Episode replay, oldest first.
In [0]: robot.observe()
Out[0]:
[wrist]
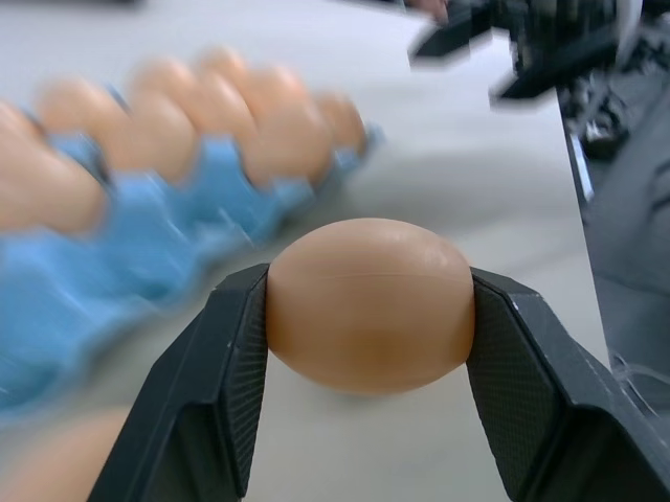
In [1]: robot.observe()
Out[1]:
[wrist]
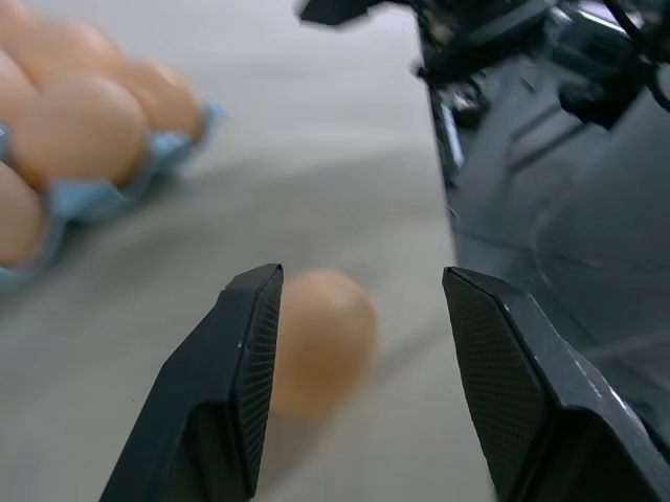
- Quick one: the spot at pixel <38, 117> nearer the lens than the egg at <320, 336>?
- No.
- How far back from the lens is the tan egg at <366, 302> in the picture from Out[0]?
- 83mm.
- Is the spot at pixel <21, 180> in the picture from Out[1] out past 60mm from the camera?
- Yes.
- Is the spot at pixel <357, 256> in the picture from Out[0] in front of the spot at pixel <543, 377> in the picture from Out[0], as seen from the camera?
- No.
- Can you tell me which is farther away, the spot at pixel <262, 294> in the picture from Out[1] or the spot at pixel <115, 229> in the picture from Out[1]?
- The spot at pixel <115, 229> in the picture from Out[1].
